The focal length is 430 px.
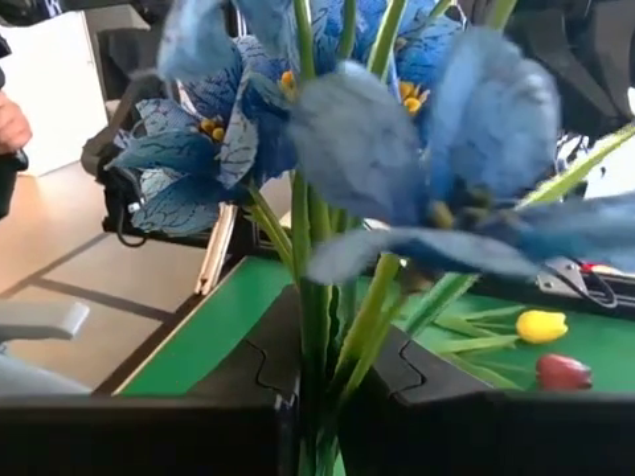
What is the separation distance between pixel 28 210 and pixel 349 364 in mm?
3494

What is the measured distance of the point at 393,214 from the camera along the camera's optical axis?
0.070 m

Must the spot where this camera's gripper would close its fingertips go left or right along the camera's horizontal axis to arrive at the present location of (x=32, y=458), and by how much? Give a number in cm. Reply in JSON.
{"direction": "left", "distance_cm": 2.4}

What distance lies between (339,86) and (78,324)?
2.752 ft

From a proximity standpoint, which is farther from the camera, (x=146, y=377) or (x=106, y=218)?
(x=106, y=218)

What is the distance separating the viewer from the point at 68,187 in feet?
10.866

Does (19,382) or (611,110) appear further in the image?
(19,382)

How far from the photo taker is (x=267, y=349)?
70 mm

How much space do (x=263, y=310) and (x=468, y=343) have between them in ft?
0.783

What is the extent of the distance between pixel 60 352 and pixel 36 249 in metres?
1.075

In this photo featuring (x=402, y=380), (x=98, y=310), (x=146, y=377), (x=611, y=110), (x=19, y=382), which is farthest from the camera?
(x=98, y=310)

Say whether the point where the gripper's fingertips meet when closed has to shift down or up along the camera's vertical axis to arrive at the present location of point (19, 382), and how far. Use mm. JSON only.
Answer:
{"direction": "down", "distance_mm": 193}

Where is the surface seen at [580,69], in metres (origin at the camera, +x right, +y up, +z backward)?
(0.135, 0.087, -0.232)

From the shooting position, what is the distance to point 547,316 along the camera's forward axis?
1.630 feet

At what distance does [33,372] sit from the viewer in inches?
24.21

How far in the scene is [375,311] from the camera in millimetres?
75

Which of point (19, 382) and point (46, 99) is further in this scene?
point (46, 99)

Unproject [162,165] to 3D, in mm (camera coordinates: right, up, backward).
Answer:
(-32, 15, -86)

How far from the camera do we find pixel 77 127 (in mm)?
3507

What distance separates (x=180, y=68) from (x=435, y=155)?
53mm

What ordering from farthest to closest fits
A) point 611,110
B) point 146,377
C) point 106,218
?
point 106,218
point 146,377
point 611,110

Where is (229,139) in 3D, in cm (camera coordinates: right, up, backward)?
(-1.8, 2.0, -8.4)

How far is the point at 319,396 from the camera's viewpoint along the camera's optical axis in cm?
8.3

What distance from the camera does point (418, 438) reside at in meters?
0.053

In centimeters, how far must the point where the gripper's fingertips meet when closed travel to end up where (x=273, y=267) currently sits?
51.6

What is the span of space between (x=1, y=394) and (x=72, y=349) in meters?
1.180

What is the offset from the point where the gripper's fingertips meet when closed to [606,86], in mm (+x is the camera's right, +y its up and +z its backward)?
(144, 94, -117)
